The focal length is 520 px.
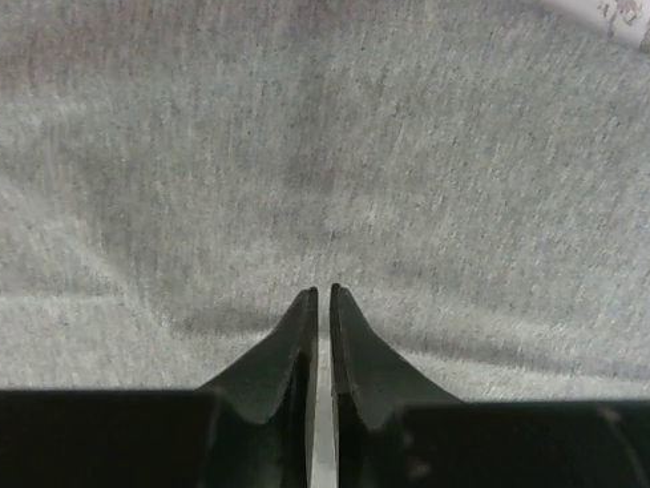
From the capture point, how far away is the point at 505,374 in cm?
20.5

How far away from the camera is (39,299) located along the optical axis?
179 mm

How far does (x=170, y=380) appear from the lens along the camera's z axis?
202mm

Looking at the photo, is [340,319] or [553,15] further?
[553,15]

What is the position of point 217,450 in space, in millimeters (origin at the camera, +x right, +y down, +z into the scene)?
(-7, 13, 33)

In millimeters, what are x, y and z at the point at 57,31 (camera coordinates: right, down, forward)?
(-70, -56, 135)

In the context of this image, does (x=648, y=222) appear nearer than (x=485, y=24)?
No

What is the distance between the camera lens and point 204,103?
14.6 centimetres

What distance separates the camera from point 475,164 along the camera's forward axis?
6.24 inches

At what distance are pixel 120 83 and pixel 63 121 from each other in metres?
0.021

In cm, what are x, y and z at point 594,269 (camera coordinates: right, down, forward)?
(9.4, 0.9, 18.0)

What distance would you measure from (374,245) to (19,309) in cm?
12.5

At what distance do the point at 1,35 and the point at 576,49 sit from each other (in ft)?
0.507

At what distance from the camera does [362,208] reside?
0.165m

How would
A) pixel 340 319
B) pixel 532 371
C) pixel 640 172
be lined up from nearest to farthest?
pixel 340 319 < pixel 640 172 < pixel 532 371

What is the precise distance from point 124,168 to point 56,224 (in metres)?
0.031

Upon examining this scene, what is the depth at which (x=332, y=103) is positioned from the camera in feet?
0.484

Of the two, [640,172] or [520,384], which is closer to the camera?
[640,172]

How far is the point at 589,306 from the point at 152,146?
0.160 meters

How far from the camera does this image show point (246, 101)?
147 millimetres

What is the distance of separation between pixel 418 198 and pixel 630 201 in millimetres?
69

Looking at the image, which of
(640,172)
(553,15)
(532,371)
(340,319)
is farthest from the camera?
(532,371)

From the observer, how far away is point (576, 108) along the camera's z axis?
15.0cm
